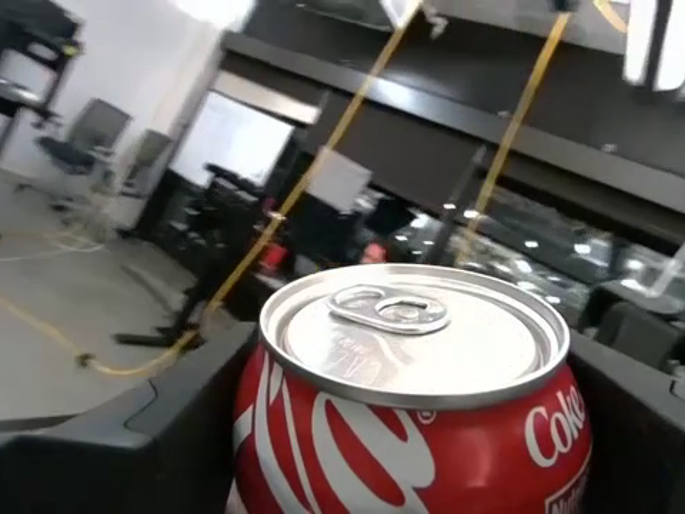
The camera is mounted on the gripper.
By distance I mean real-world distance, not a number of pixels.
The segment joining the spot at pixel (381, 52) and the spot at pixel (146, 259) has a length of 3.0 metres.
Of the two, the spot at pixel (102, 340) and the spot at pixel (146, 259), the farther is the spot at pixel (146, 259).
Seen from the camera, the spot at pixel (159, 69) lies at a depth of 4.5 metres.
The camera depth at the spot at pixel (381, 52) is 4.1 metres.
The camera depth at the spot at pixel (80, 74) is 4.1 metres.
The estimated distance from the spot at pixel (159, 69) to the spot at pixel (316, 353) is 5.1 metres.
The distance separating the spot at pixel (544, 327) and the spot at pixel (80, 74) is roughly 4.9 metres.
